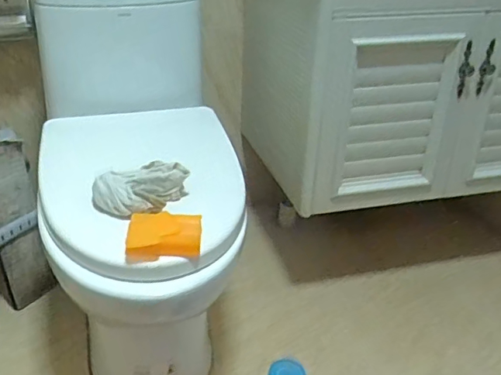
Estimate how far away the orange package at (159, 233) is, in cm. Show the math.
Edges: (126, 234), (201, 234)
True size ≈ 10.4 cm
Size in the image = 201 - 126 = 75 px
Focal length ≈ 490 px
Depth = focal length · true size / size in the image = 490 · 10.4 / 75 = 67.9 cm
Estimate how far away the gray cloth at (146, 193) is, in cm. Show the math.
Edges: (91, 197), (189, 175)
True size ≈ 15.7 cm
Size in the image = √((189 - 91)² + (197 - 175)²) = 100 px
Depth = focal length · true size / size in the image = 490 · 15.7 / 100 = 76.9 cm
